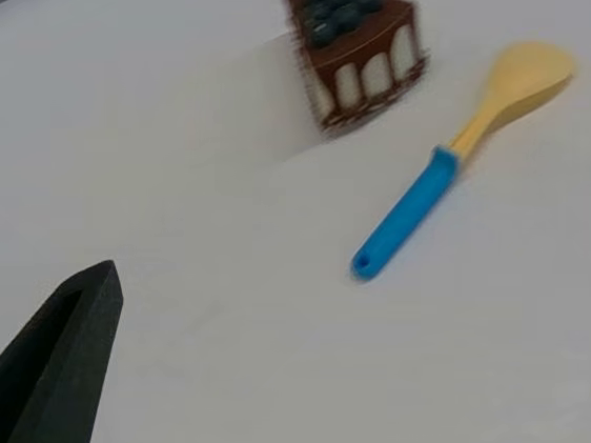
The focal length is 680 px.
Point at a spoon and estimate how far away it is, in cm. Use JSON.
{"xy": [532, 69], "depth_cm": 35.9}
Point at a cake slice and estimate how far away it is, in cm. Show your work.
Pixel: (354, 24)
Edge pixels: (297, 56), (416, 28)
Apparent size = √((416 - 297)² + (56 - 28)²) = 122 px
Physical size ≈ 6.7 cm
Depth = focal length · physical size / apparent size = 680 · 6.7 / 122 = 37.3 cm
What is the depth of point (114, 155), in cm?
40.7
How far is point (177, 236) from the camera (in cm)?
37.0
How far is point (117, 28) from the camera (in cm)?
46.2
